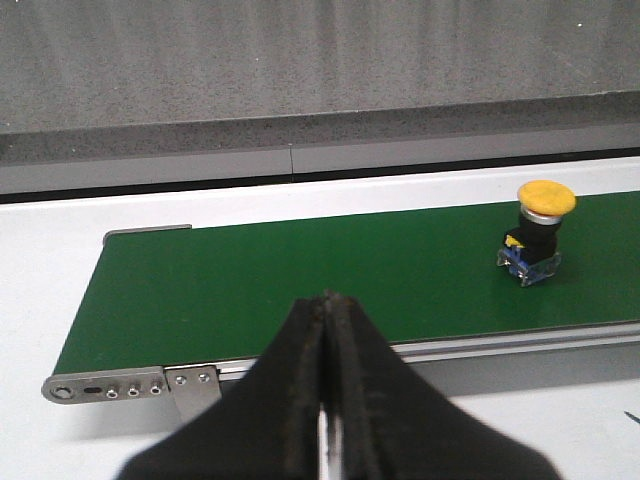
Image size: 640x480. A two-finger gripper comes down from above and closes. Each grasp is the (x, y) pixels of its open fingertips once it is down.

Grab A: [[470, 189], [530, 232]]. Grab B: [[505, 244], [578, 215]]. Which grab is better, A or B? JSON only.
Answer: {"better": "B", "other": "finger_hits_object"}

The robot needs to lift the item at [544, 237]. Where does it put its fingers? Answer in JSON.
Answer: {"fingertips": [[496, 218], [581, 238]]}

